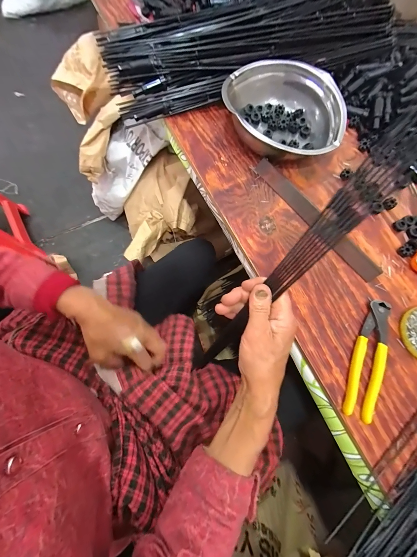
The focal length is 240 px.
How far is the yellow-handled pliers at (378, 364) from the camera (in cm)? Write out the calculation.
Edges: (386, 302), (363, 422)
True size across the line of sight ≈ 16.9 cm
Apparent size = √((386 − 363)² + (422 − 302)²) = 122 px
Distance = focal length × true size / apparent size = 240 × 16.9 / 122 = 33.2 cm
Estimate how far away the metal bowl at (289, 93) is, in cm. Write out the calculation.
Edges: (226, 107), (346, 107)
True size across the line of sight ≈ 21.2 cm
Apparent size = 346 − 226 = 120 px
Distance = focal length × true size / apparent size = 240 × 21.2 / 120 = 42.4 cm
